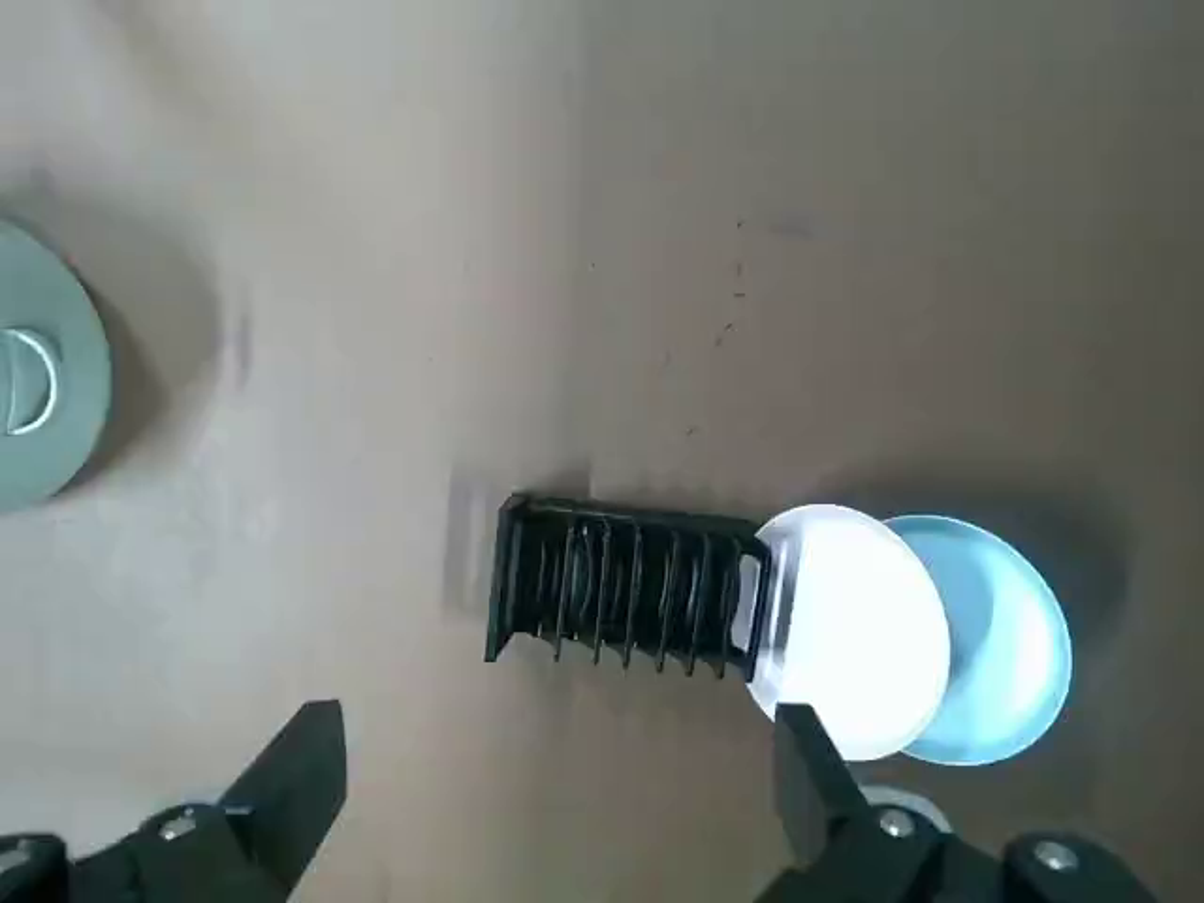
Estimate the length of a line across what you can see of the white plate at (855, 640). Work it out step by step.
True span ~ 14.3 cm
Edges: (764, 627), (948, 638)
Apparent span = sqrt((948 - 764)**2 + (638 - 627)**2) = 184 px
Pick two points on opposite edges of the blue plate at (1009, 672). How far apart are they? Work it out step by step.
True span ~ 16.6 cm
Edges: (974, 525), (993, 760)
Apparent span = sqrt((993 - 974)**2 + (760 - 525)**2) = 236 px
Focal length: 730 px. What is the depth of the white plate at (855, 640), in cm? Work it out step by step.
Distance from the camera = focal length * true span / apparent span = 730 * 14.3 / 184 = 56.7 cm
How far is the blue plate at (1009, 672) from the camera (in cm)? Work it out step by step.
Distance from the camera = focal length * true span / apparent span = 730 * 16.6 / 236 = 51.3 cm
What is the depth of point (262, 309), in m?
0.605
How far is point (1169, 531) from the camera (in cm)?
60.4
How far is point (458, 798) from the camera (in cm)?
64.5
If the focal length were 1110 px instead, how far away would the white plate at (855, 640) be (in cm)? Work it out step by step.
Distance from the camera = focal length * true span / apparent span = 1110 * 14.3 / 184 = 86.3 cm
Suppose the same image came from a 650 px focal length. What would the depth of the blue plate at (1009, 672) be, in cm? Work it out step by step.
Distance from the camera = focal length * true span / apparent span = 650 * 16.6 / 236 = 45.7 cm
